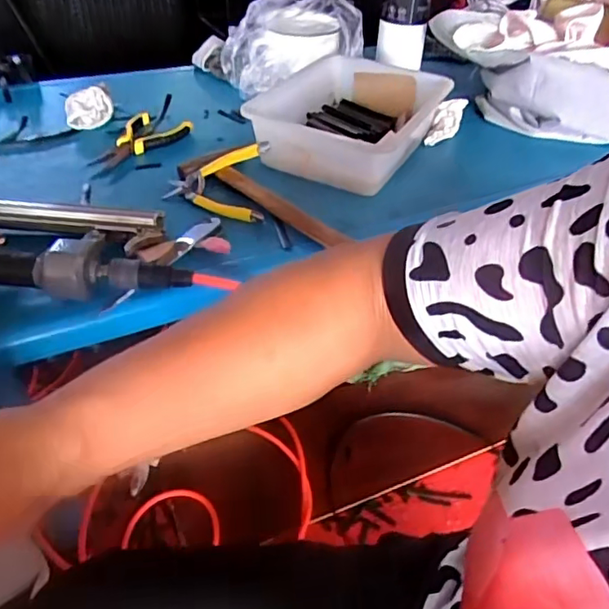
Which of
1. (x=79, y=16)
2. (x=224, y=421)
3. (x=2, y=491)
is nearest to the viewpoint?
(x=2, y=491)

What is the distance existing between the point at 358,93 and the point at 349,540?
0.681 meters

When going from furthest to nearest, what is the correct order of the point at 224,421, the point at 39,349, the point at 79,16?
the point at 79,16
the point at 39,349
the point at 224,421

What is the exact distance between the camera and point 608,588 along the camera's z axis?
195 millimetres

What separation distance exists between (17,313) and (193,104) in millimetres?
461

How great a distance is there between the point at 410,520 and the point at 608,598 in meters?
0.734

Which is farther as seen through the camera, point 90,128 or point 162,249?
point 90,128

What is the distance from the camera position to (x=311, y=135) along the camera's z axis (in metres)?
0.656

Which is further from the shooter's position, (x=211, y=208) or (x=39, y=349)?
(x=211, y=208)

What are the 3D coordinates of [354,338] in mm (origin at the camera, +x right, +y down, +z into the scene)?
(28, 19, 309)

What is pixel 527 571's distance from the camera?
224mm

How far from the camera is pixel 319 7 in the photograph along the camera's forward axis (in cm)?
87.3

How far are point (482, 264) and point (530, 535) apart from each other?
117 mm

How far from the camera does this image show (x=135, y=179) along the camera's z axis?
67.4cm

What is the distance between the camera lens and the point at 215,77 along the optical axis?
2.985ft

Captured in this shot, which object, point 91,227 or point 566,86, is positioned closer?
point 91,227

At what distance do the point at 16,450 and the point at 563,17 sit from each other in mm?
913

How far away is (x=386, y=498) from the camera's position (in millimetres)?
908

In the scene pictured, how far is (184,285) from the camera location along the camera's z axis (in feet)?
1.682

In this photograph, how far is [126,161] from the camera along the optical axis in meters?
0.705

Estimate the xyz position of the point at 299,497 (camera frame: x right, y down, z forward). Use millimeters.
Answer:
(-8, 299, 878)

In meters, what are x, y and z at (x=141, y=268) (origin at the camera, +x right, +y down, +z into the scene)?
(-0.146, -0.033, 0.500)

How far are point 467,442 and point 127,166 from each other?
27.67 inches
